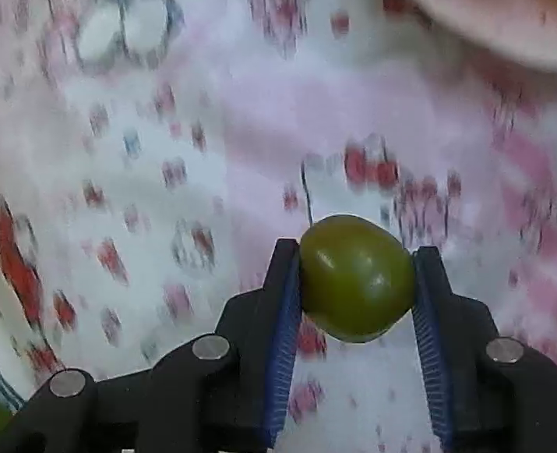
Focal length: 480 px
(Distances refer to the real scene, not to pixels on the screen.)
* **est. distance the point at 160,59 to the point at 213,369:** 150 millimeters
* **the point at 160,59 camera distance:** 190 millimeters
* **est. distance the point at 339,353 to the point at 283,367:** 100 millimeters
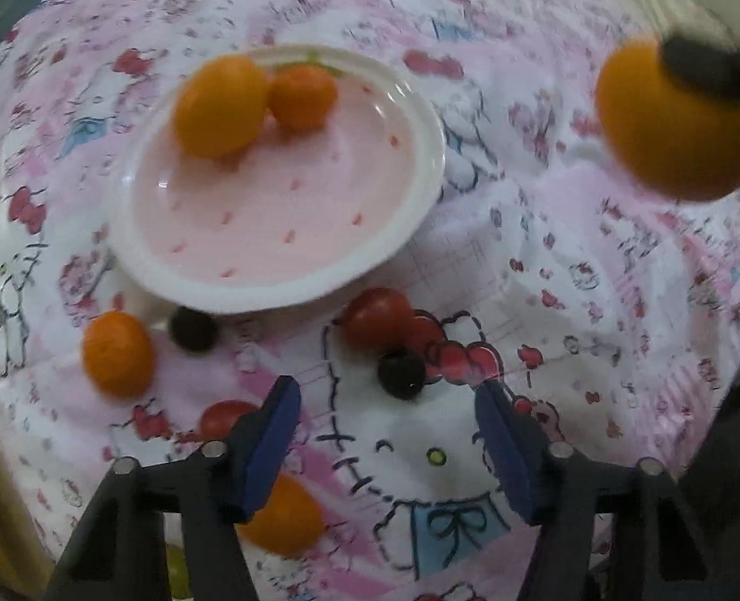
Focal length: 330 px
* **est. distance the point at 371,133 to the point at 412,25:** 143 millimeters
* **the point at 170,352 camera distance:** 147 millimeters
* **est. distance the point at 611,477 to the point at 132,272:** 194 millimeters
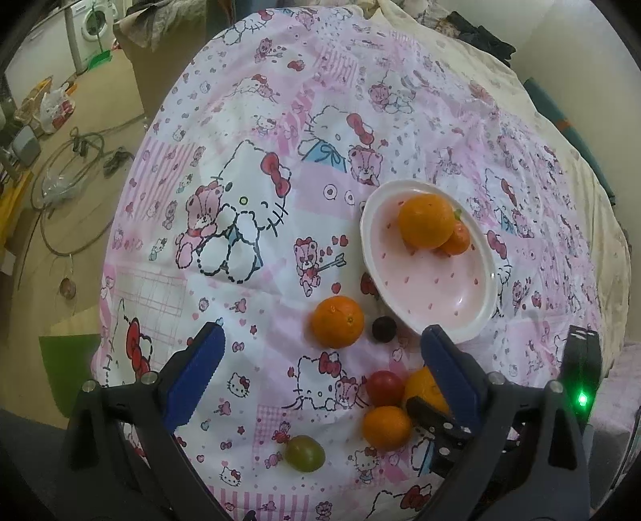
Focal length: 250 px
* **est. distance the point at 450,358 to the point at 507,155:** 527 millimeters
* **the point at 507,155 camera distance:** 384 millimeters
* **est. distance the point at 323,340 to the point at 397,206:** 173 millimeters
